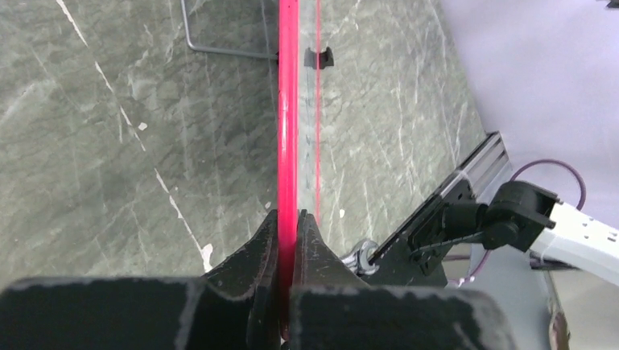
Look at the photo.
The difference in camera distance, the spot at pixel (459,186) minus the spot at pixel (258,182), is 239 mm.
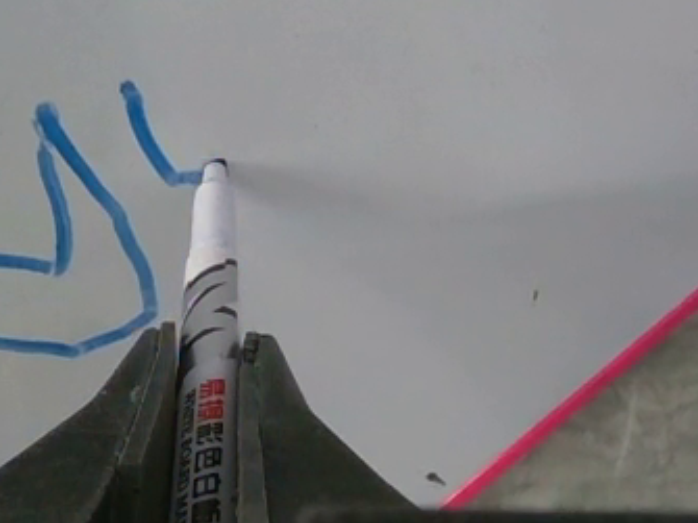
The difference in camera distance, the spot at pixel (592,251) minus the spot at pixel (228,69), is 69 mm.
